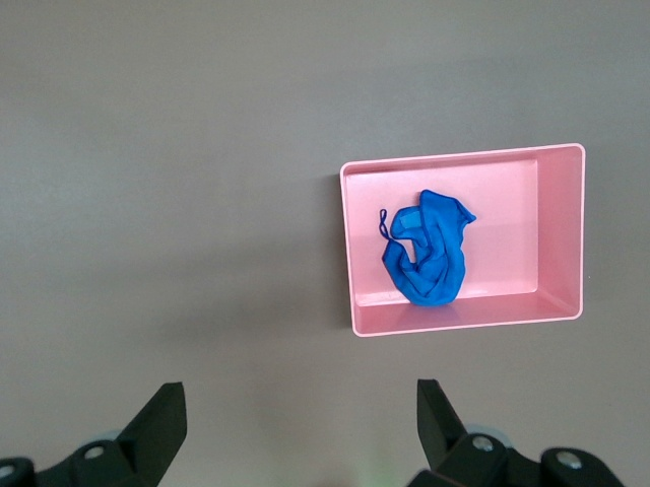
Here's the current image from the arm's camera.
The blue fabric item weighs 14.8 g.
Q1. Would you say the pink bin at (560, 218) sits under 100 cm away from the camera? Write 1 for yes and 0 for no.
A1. 1

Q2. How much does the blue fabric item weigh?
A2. The blue fabric item weighs 14.8 g.

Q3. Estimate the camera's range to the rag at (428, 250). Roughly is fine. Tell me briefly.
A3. It's roughly 61 cm from the lens.

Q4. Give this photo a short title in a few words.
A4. Blue cloth in a pink tray

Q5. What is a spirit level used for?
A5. A spirit level is used to check whether a surface is perfectly horizontal or vertical.

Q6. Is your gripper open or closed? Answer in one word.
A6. Open

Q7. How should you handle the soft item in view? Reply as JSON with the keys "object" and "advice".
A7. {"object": "blue cloth", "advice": "Pinch a raised fold from above and lift slowly so it doesn't snag."}

